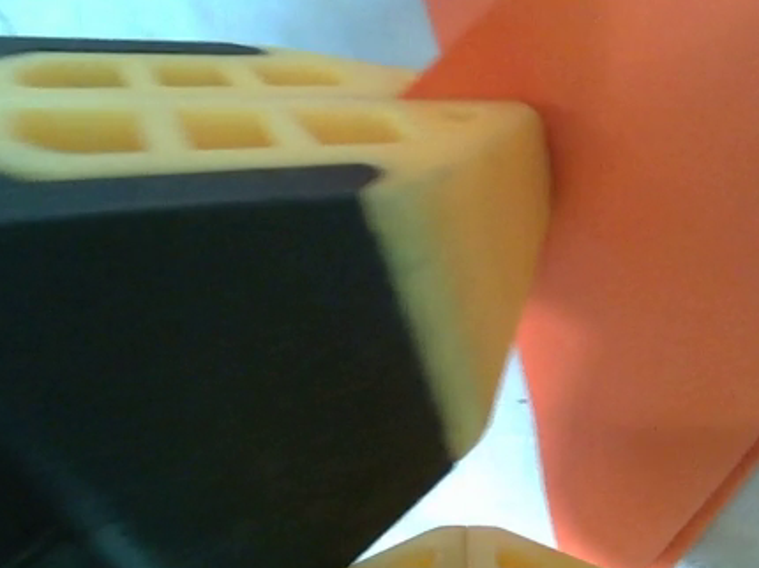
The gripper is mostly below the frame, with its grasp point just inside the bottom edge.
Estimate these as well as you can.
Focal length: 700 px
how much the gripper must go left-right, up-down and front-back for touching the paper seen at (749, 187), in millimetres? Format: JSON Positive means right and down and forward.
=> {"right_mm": 30, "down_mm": -51, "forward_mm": 3}
